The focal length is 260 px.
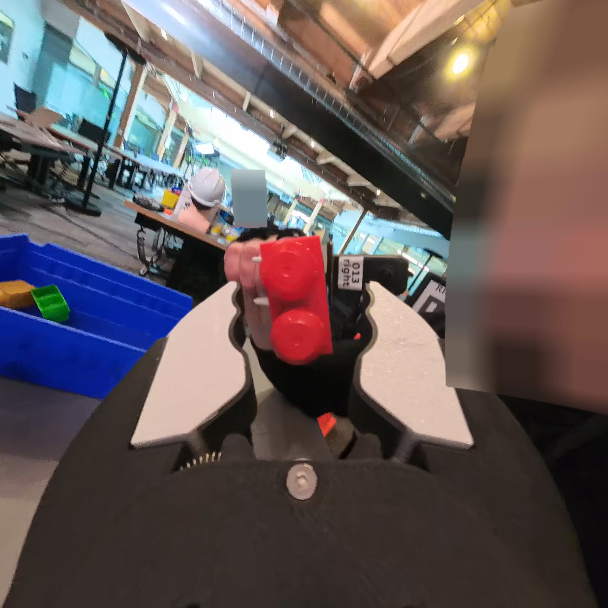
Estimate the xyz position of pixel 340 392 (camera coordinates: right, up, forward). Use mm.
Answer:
(71, -172, 498)

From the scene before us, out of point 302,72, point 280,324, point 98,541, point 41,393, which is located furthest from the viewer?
point 302,72

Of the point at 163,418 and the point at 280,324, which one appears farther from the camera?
the point at 280,324

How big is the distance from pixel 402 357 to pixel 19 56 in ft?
25.260

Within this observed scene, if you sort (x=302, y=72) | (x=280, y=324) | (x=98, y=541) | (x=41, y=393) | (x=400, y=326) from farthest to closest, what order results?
1. (x=302, y=72)
2. (x=41, y=393)
3. (x=280, y=324)
4. (x=400, y=326)
5. (x=98, y=541)

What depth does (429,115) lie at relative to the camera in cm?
369.6

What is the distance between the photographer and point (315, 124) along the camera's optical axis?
3.822 metres

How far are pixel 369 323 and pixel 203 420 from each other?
0.064 meters

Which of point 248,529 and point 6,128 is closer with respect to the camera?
point 248,529

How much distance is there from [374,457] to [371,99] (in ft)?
15.735

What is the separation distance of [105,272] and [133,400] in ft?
1.685

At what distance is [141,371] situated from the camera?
7.6 centimetres

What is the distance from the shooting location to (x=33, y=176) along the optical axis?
2979mm

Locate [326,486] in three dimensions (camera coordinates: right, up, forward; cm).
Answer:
(0.4, -3.5, 4.9)

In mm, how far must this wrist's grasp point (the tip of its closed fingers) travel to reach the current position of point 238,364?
73

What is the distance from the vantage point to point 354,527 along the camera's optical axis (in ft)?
0.142

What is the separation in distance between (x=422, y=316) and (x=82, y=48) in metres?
7.717

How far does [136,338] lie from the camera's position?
18.91 inches

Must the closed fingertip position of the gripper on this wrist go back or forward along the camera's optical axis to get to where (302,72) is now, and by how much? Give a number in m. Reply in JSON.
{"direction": "forward", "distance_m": 2.897}

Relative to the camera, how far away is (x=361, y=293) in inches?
11.91

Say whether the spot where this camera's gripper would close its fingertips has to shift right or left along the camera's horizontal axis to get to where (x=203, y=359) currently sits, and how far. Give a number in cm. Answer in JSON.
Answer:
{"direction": "left", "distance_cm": 3.1}

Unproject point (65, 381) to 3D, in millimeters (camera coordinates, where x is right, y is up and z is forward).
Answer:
(-301, -97, 322)

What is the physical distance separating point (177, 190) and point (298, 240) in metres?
2.392

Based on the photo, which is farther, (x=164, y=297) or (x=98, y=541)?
(x=164, y=297)

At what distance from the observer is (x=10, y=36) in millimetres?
4152

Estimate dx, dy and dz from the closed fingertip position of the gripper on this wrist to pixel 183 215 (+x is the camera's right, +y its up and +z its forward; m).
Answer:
(-0.749, 0.538, 1.444)

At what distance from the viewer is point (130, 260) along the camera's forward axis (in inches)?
104.25
